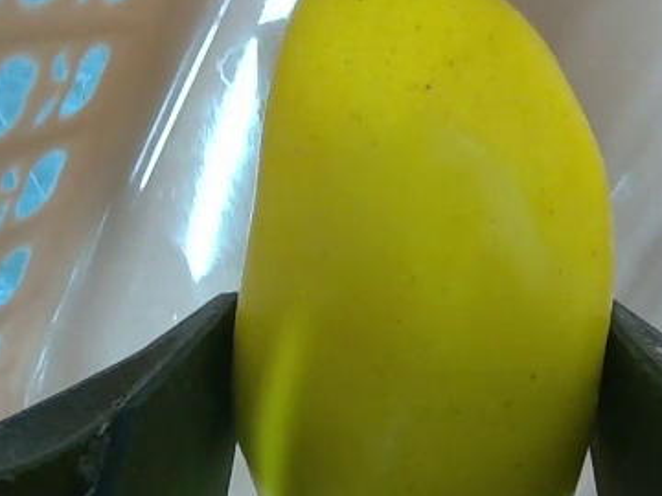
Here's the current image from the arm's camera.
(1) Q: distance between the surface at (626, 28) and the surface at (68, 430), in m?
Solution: They're about 0.126 m apart.
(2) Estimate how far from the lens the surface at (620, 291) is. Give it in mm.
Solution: Estimated at 166 mm.
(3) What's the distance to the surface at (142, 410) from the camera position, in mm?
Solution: Close to 93 mm.
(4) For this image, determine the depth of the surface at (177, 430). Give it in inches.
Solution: It's about 4.1 in away.
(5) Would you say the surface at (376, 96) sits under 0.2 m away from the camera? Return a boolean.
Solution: True
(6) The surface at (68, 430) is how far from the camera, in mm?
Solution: It's roughly 86 mm from the lens.
